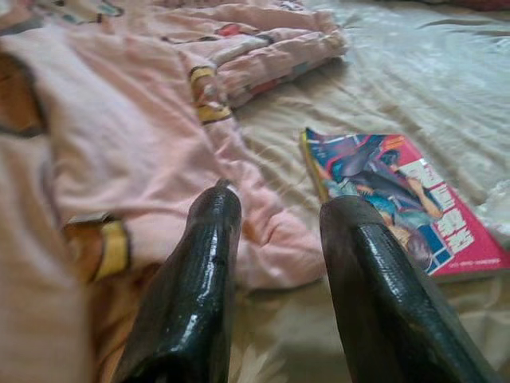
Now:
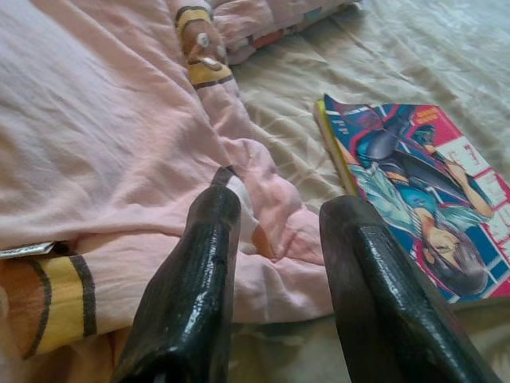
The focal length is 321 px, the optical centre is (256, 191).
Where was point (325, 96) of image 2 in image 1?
[307, 129]
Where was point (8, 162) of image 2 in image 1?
[79, 167]
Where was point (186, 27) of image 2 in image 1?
[197, 81]
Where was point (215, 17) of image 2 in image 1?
[219, 72]
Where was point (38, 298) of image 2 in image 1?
[97, 246]
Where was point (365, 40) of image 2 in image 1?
[346, 85]
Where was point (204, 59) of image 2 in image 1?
[209, 103]
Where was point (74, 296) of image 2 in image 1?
[120, 244]
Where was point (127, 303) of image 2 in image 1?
[155, 250]
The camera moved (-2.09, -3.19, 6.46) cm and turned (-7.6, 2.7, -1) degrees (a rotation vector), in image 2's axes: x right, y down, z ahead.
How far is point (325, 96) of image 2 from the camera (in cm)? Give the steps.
Match in image 1: (307, 129)
Lens distortion: small
With the camera's turn undone = (307, 129) rotated by (7.6, -2.7, 1) degrees = (295, 85)
Shift in x = 295 - 325 = -30 px
Pixels from centre = 295 - 256 = 39 px
Depth = (focal length * move right - pixels from centre * move ahead) / shift = (321 * (-2.09) - 39 * 6.46) / (-30) = (-670.89 - 251.94) / (-30) = -922.83 / (-30) = 30.8 cm
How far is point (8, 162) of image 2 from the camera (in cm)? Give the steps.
Match in image 1: (79, 167)
Lens distortion: small
With the camera's turn undone = (79, 167) rotated by (7.6, -2.7, 1) degrees = (56, 119)
Shift in x = 56 - 8 = 48 px
Pixels from centre = 56 - 256 = -200 px
Depth = (focal length * move right - pixels from centre * move ahead) / shift = (321 * (-2.09) - (-200) * 6.46) / 48 = (-670.89 - (-1292)) / 48 = 621.11 / 48 = 12.9 cm
